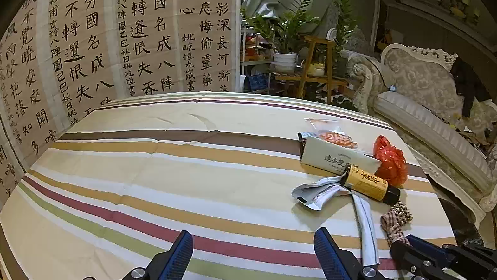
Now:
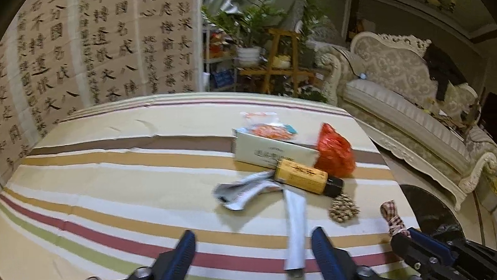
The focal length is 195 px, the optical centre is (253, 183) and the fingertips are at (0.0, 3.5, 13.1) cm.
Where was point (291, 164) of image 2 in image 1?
[359, 171]
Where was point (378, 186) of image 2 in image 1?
[423, 197]
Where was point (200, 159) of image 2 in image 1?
[268, 159]
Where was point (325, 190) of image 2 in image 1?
[385, 197]
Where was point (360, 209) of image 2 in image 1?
[412, 216]
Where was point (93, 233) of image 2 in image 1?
[150, 227]
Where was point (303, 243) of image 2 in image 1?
[375, 244]
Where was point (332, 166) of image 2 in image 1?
[389, 176]
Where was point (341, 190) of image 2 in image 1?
[398, 199]
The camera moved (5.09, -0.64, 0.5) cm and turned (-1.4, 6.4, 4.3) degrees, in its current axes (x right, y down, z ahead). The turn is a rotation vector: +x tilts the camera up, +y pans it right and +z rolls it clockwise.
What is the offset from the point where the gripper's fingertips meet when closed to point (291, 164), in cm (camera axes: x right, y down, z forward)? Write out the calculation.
Match in image 1: (359, 171)
Lens distortion: too large to triangulate
Estimated depth ~ 18.7 cm
Right of the camera ~ 3.8 cm
Down from the camera ~ -1.9 cm
Offset = (right, down, depth) - fingertips = (3.8, -1.9, 18.7) - (0.0, 3.5, 13.1) = (3.8, -5.4, 5.6) cm
If I closed now, would that point be between the fingertips? no
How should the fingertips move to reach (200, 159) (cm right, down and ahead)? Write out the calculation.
Match in image 1: (268, 159)
Lens distortion: small
Without the rotation = (268, 159) rotated by (1.4, -6.4, -4.3) degrees = (244, 154)
Parallax in x = 244 - 200 = 44 px
Pixels from centre = 244 - 253 = -9 px
Depth = (focal length * move right - pixels from centre * move ahead) / parallax = (195 * 5.09 - (-9) * 0.5) / 44 = (992.55 - (-4.5)) / 44 = 997.05 / 44 = 22.7 cm
Right of the camera ~ -6.3 cm
Down from the camera ~ -2.9 cm
Offset = (right, down, depth) - fingertips = (-6.3, -2.9, 22.7) - (0.0, 3.5, 13.1) = (-6.3, -6.4, 9.6) cm
If I closed now, would that point be between the fingertips? no
